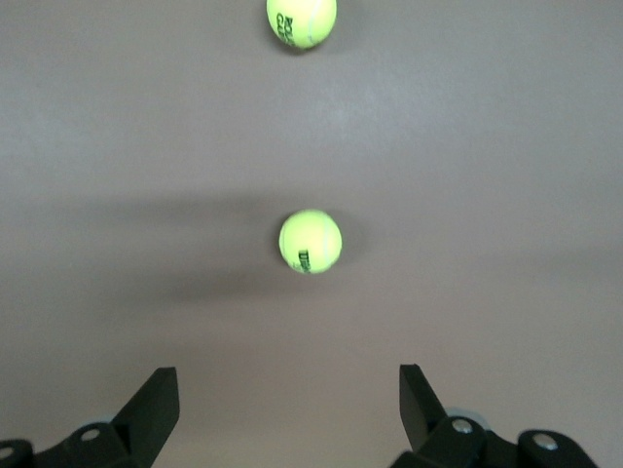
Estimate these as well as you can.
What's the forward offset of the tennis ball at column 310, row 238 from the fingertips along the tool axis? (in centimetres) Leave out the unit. 22.8
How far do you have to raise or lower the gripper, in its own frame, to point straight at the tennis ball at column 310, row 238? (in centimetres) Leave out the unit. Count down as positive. -3.1
